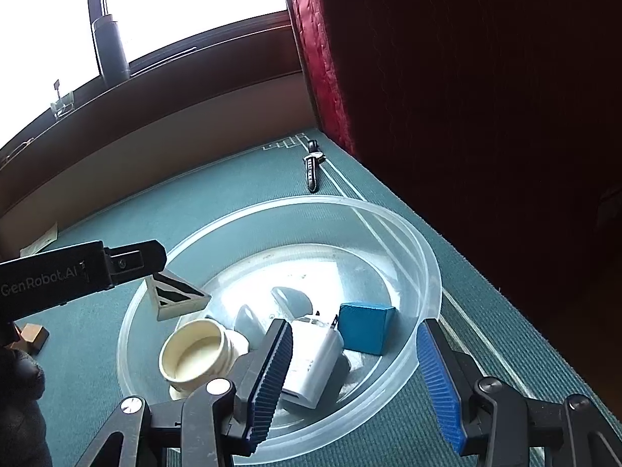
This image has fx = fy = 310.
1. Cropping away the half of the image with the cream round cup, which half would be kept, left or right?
right
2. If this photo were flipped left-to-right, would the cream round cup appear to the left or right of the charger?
right
